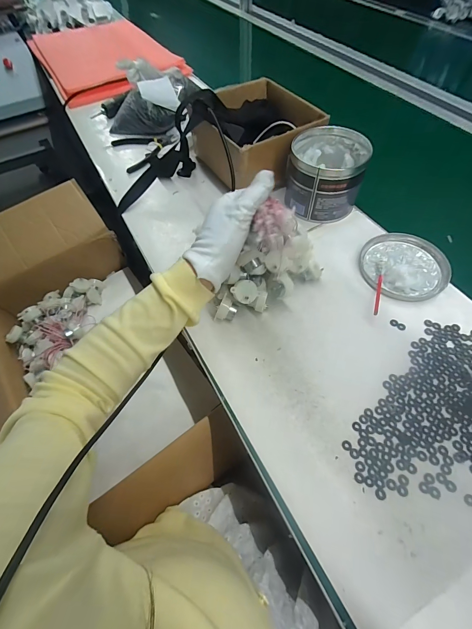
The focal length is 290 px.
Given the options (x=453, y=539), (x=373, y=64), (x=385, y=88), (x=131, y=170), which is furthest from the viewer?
(x=373, y=64)

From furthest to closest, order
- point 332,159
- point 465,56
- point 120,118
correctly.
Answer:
point 465,56, point 120,118, point 332,159

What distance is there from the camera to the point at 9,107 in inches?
43.54

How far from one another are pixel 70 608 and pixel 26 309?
527 mm

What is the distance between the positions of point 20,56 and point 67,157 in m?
0.333

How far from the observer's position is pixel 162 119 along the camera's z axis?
2.117 feet

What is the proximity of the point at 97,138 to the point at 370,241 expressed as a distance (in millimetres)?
662

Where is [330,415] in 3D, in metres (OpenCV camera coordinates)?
(0.114, 0.121, 0.347)

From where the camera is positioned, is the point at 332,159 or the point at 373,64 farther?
the point at 373,64

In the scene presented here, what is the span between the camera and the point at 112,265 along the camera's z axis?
67.3cm

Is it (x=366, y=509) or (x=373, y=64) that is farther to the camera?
(x=373, y=64)

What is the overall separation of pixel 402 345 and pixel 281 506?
253 millimetres

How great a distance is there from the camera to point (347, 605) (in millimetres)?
262

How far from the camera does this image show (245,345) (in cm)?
40.2

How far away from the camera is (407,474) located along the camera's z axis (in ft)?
1.019

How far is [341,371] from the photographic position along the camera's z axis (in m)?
0.376

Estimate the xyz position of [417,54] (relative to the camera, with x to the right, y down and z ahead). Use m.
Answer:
(1.237, -1.770, 1.973)

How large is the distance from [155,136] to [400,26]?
93.00 inches

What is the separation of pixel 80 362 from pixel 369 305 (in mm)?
381

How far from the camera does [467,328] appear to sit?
1.296 ft

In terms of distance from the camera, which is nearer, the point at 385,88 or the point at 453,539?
the point at 453,539

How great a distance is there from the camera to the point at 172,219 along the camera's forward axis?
1.791 ft

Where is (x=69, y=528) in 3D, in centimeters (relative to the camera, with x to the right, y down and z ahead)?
(-12.0, 15.5, 20.9)
